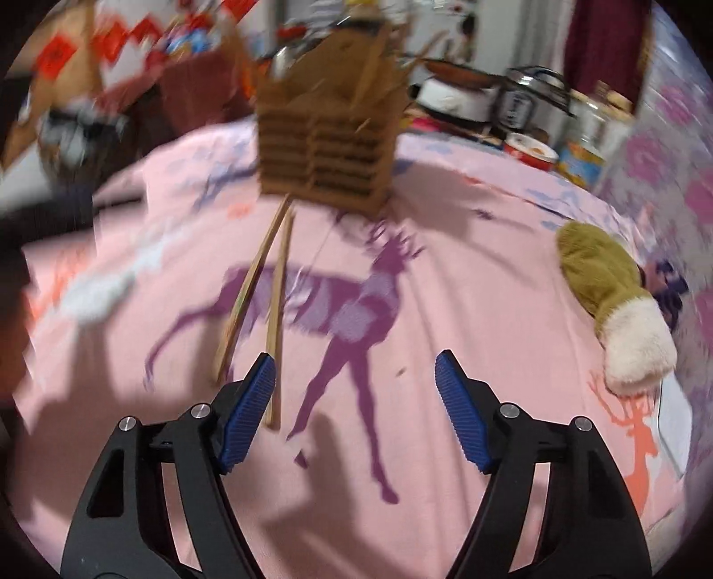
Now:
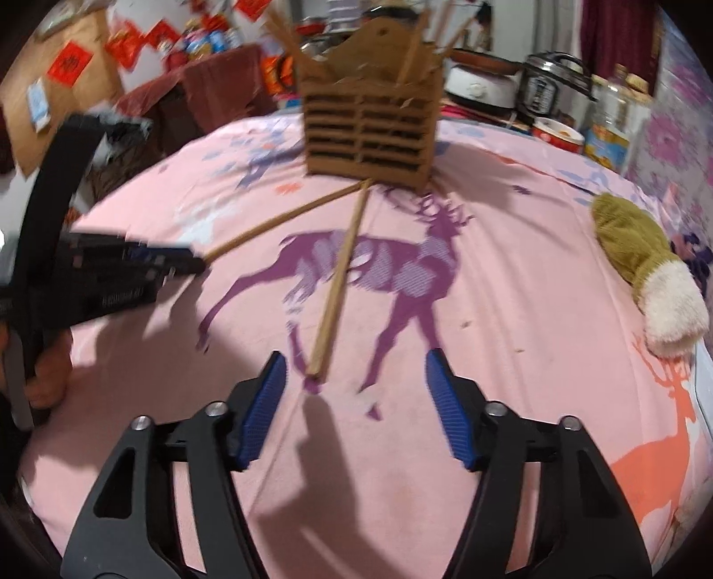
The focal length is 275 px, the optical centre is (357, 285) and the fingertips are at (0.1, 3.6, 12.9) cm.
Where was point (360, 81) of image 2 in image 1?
[316, 100]
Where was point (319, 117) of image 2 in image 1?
[272, 137]
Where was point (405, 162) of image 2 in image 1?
[357, 188]
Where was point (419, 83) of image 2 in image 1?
[376, 104]
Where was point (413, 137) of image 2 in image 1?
[366, 161]
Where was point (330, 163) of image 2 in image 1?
[283, 185]
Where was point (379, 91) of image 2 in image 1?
[334, 111]
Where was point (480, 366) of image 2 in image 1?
[410, 417]
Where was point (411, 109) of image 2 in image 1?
[366, 132]
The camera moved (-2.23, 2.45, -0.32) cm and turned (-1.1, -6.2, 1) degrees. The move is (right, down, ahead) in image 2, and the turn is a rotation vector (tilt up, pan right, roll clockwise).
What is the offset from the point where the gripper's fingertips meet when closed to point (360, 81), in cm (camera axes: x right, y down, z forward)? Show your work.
Match in image 1: (316, 100)
Lens distortion: too large to triangulate
Depth ~ 21.0 cm
Right of the camera ~ 0.4 cm
Down from the camera ~ -19.5 cm
From the fingertips = (right, down, depth) - fingertips = (0.4, -19.5, 21.0) - (0.1, 3.6, 12.9) = (0.3, -23.1, 8.1) cm
Between the fingers? no
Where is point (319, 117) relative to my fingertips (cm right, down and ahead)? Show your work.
Match in image 1: (272, 137)
Lens distortion: too large to triangulate
Depth ~ 25.2 cm
Right of the camera ~ -4.0 cm
Down from the camera ~ -17.9 cm
From the fingertips = (right, down, depth) - fingertips = (-4.0, -17.9, 25.2) - (0.1, 3.6, 12.9) = (-4.1, -21.5, 12.3) cm
Between the fingers? no
